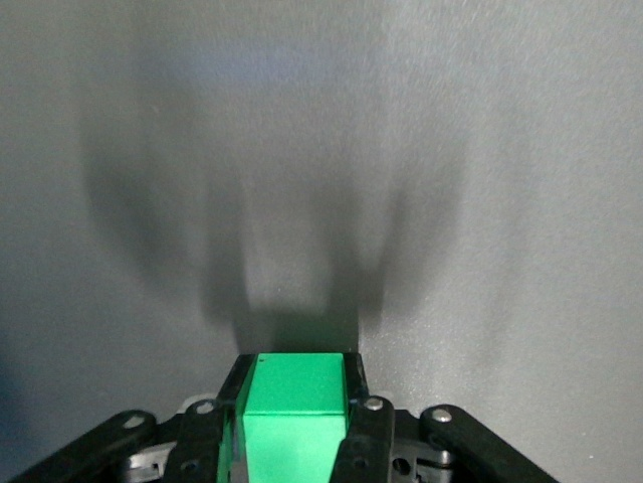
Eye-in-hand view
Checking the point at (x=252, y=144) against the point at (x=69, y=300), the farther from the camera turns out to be the point at (x=69, y=300).
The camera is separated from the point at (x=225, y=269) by 6.2 in.
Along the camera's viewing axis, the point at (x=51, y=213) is 6.1 in out.
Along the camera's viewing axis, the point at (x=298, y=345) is 6.5 in out.
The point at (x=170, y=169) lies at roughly 5.8 in from the camera.
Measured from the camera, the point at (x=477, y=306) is 6.0 in away.
